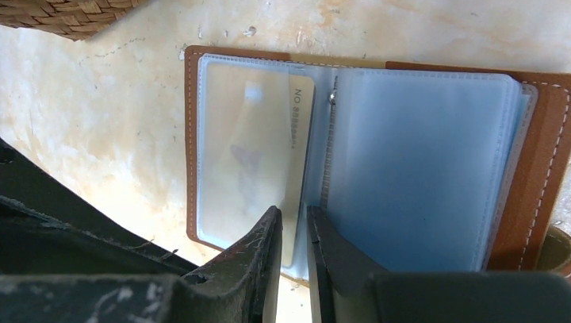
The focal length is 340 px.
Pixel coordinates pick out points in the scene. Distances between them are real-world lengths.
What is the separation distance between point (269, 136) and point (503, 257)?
100 millimetres

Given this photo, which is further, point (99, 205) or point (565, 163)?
point (99, 205)

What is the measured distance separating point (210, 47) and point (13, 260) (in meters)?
0.12

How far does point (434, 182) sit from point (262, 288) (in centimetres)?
6.6

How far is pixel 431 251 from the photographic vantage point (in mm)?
117

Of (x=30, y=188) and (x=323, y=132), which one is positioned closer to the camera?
(x=30, y=188)

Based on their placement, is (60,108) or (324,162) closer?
(324,162)

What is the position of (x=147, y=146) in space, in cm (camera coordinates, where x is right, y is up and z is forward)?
(-8.2, 0.9, 20.9)

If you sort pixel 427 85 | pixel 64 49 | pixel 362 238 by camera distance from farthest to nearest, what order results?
pixel 64 49 > pixel 362 238 > pixel 427 85

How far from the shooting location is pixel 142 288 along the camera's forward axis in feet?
0.11

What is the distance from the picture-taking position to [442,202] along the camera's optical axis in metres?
0.11

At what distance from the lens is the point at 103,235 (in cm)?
10.1

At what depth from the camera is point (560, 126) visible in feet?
0.32

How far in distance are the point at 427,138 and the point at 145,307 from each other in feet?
0.33

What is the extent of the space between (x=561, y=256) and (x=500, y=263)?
1.7 centimetres

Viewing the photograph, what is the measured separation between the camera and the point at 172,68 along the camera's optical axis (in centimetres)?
18.7

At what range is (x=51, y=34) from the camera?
9.64 inches

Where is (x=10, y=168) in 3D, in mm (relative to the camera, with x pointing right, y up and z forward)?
(-71, -2, 93)

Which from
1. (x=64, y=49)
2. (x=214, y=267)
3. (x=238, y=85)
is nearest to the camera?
(x=214, y=267)

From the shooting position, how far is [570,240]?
101mm

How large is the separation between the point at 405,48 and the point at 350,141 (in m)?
0.04

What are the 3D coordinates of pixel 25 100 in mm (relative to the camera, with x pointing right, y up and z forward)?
(-204, 48, 280)

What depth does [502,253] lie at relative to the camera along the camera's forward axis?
0.11m
